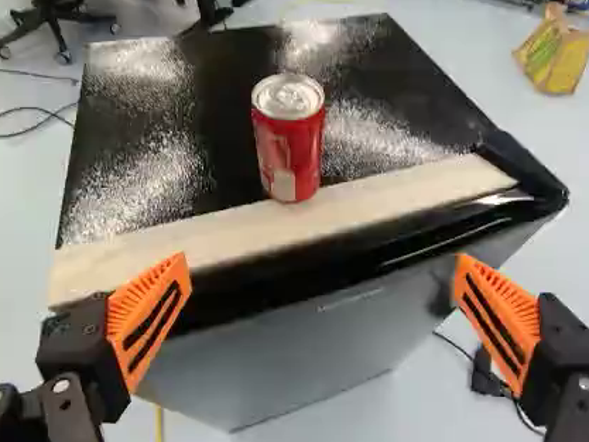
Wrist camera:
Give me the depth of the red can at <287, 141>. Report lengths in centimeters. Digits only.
26.1

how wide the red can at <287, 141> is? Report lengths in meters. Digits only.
0.051

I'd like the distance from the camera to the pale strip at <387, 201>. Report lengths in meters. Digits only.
0.326

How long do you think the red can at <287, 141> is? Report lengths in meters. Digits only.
0.110

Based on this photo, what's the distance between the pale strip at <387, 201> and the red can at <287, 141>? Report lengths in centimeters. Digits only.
12.1

